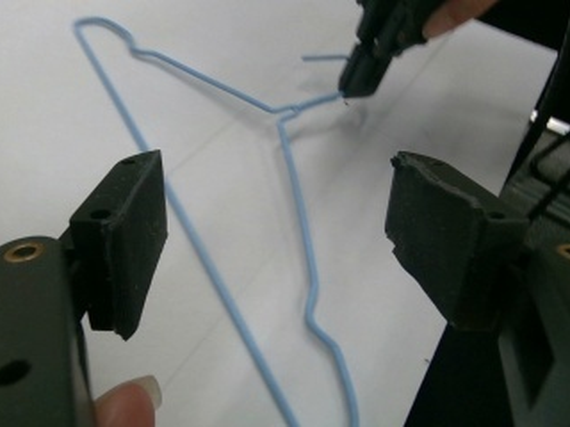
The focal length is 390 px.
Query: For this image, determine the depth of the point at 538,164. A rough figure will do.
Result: Maybe 1164 mm.
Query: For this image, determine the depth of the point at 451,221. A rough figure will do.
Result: Maybe 88 mm.
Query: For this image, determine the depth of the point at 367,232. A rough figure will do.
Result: Maybe 267 mm.
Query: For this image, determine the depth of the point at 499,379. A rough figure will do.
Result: Maybe 227 mm.
